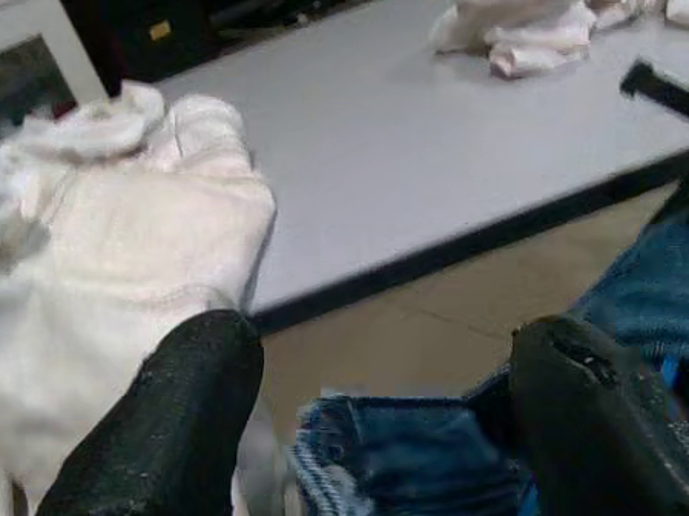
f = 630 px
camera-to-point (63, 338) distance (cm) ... 22.7
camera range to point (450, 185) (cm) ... 33.3
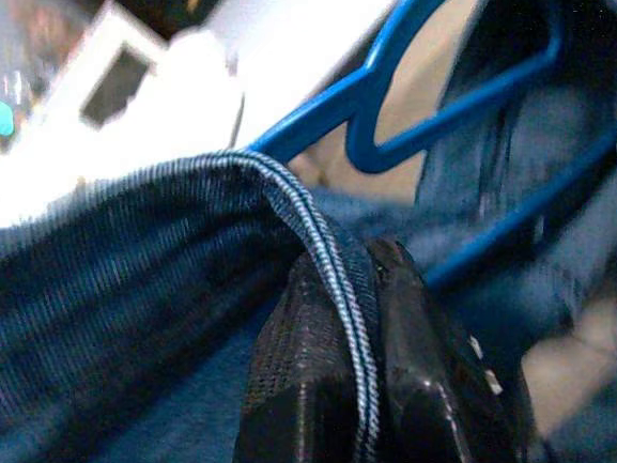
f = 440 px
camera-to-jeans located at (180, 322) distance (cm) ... 9.4
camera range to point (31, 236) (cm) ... 7.4
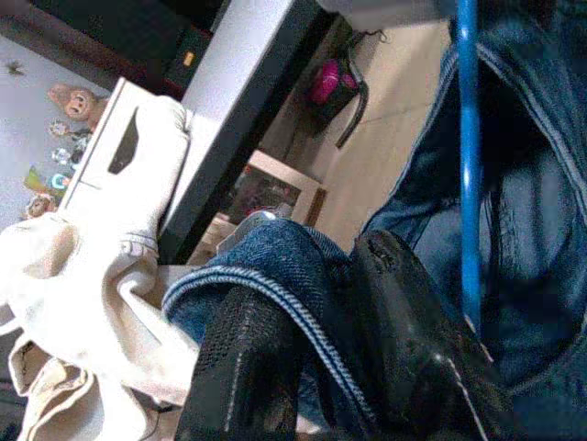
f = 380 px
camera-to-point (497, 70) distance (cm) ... 10.0
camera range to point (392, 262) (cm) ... 7.4
